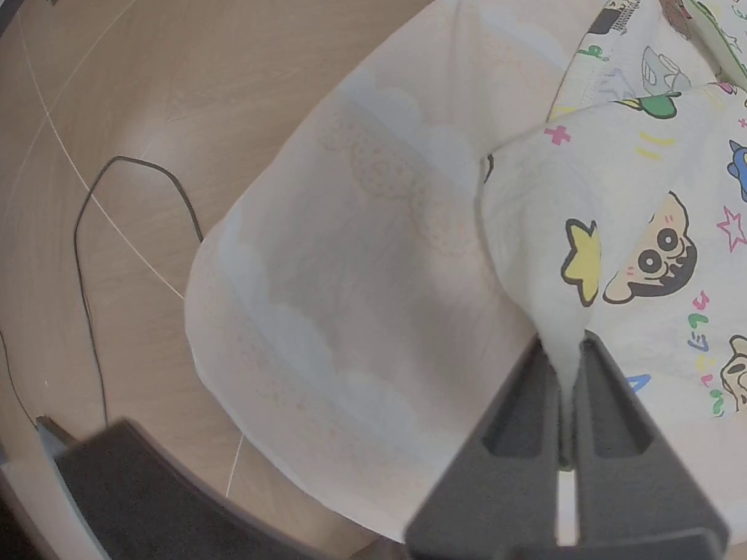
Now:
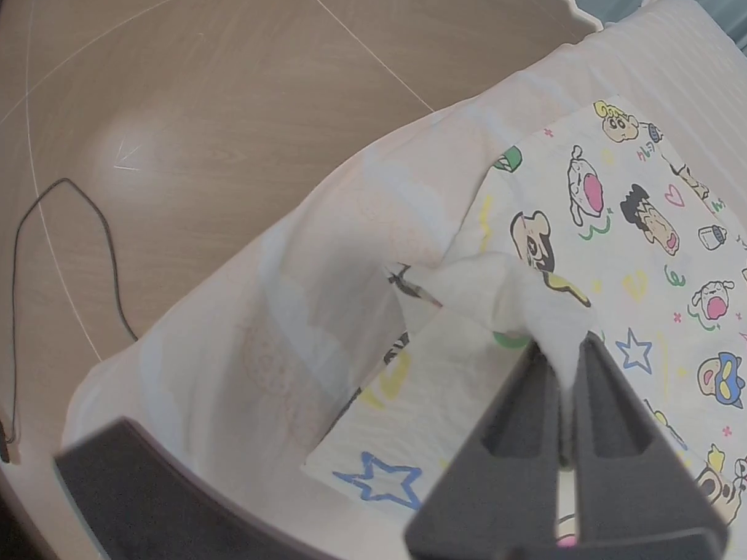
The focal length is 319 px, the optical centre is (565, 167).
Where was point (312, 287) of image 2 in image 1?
[508, 2]
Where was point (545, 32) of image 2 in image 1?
out of view
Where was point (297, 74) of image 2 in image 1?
out of view
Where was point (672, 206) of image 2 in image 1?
out of view
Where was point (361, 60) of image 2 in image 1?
out of view
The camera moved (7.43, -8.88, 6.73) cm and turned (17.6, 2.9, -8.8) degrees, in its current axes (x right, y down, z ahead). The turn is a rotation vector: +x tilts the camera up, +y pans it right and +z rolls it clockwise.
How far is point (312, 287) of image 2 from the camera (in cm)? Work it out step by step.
Match in image 1: (508, 2)
Lens distortion: too large to triangulate
Estimated depth ≈ 10.4 cm
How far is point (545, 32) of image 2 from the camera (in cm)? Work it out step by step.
Match in image 1: out of view, so can't triangulate
Estimated depth ≈ 118.9 cm
